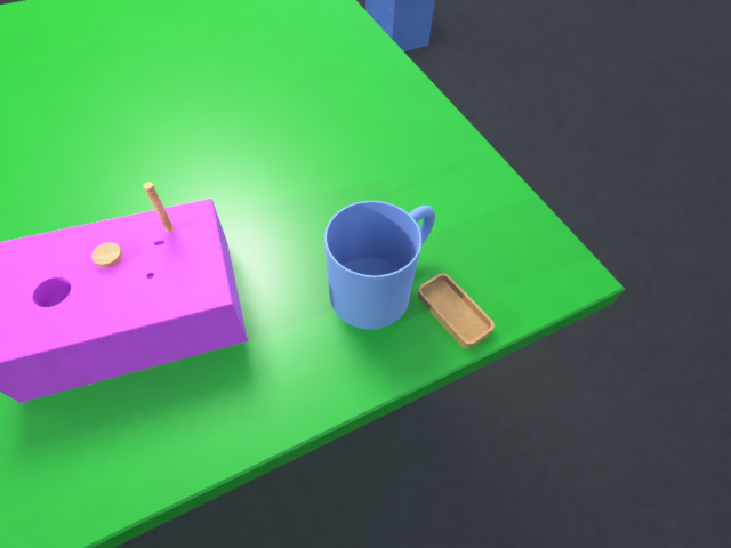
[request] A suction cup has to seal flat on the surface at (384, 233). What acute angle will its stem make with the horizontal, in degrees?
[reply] 0 degrees
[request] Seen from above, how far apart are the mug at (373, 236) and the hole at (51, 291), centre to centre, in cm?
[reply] 23 cm
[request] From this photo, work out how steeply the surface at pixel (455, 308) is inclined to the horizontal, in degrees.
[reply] 0 degrees
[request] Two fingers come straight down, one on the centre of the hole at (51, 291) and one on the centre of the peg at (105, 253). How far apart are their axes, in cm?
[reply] 4 cm
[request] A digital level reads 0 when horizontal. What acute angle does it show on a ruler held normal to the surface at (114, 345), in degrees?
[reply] 0 degrees
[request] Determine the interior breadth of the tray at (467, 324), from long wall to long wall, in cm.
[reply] 3 cm
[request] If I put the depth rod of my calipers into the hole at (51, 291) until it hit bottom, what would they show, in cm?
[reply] 2 cm
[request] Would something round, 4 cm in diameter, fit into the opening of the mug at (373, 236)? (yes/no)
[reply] yes
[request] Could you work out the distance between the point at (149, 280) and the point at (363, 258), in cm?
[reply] 18 cm
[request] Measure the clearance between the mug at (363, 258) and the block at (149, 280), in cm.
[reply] 7 cm
